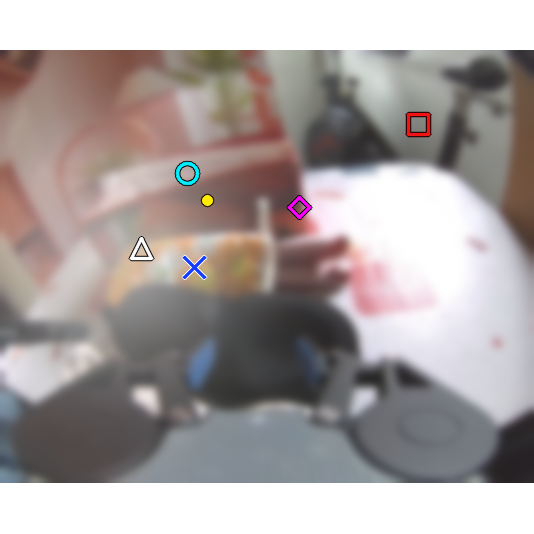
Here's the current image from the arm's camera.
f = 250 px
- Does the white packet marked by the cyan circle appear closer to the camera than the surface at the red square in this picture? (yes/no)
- yes
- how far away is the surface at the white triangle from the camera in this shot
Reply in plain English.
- 270 millimetres from the camera.
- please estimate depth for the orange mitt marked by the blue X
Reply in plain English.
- The orange mitt marked by the blue X sits about 221 millimetres away.
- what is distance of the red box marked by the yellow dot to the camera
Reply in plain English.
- Somewhere near 273 millimetres.
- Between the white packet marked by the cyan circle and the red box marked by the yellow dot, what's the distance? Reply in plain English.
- About 108 millimetres.
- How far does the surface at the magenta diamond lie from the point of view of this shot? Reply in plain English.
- Depth: 275 millimetres.
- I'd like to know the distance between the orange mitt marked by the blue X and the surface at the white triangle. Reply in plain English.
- 97 millimetres or so.
